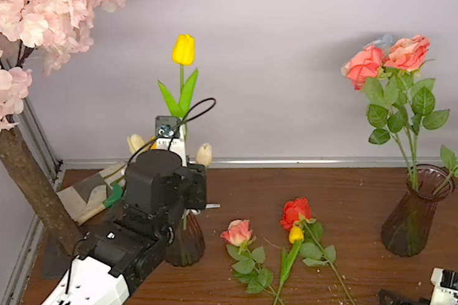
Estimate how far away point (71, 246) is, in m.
1.015
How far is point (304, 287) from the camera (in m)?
0.994
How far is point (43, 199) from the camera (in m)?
0.893
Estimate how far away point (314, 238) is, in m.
1.056
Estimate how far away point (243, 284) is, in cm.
99.1
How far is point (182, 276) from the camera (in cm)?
101.3
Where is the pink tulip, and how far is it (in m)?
(276, 296), 0.969 m
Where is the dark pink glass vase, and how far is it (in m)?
(406, 230), 1.017 m
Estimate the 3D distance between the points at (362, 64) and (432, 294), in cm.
42.2
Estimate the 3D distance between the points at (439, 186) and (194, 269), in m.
0.553
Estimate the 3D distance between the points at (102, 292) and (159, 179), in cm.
14.5
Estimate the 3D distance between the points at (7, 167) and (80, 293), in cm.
44.7
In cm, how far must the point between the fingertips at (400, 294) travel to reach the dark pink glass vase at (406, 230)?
20.1
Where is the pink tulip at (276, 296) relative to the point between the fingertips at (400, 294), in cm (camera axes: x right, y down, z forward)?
-23.1, 2.4, 10.3
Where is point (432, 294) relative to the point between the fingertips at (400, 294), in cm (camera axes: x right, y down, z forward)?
1.9, -2.0, -9.8
